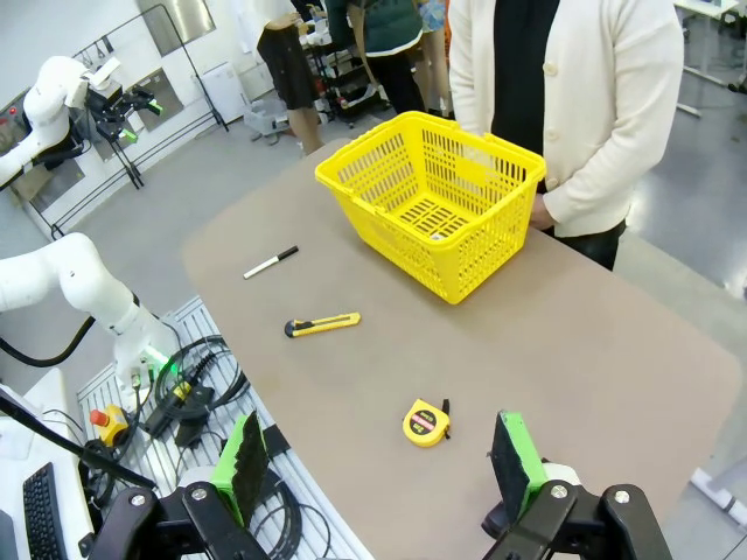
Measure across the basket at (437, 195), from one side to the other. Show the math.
Actual size ≈ 27.5 cm
Edges: (384, 256), (472, 135)
Apparent size = √((472 − 384)² + (256 − 135)²) = 150 px
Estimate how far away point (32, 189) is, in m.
2.989
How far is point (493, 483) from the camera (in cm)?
51.4
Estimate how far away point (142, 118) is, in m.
3.541
